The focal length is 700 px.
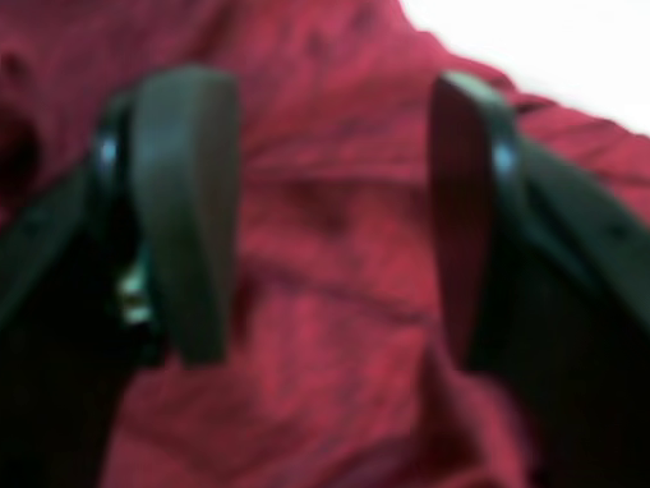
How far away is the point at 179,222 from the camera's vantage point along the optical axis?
0.084 meters

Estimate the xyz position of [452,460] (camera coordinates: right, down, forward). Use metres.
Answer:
(0.029, 0.048, 0.163)

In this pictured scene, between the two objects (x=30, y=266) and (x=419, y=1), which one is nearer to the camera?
(x=30, y=266)

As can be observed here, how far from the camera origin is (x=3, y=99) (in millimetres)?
125

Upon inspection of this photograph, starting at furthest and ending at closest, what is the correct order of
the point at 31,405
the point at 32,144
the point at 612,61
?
1. the point at 612,61
2. the point at 32,144
3. the point at 31,405

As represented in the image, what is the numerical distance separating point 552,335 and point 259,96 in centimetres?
7.9

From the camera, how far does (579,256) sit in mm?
77

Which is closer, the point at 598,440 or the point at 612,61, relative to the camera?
the point at 598,440

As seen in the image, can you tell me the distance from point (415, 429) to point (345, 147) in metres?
0.068

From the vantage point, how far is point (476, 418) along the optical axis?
0.165 metres

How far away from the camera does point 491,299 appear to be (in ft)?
0.298

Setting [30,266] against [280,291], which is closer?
[30,266]

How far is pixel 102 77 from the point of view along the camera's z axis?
0.133 metres

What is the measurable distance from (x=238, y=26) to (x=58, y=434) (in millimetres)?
86

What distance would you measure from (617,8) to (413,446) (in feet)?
0.424

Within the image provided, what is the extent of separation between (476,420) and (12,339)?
0.397 ft

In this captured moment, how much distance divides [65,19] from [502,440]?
130 millimetres

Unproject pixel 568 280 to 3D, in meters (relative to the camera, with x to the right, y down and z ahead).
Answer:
(0.026, 0.004, 0.076)

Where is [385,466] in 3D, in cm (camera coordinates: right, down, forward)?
(1.4, 5.0, 16.5)

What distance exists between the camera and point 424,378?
0.554 ft

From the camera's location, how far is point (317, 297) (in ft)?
0.532

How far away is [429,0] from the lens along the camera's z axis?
16.8 cm

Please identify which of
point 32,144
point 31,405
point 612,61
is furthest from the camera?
point 612,61
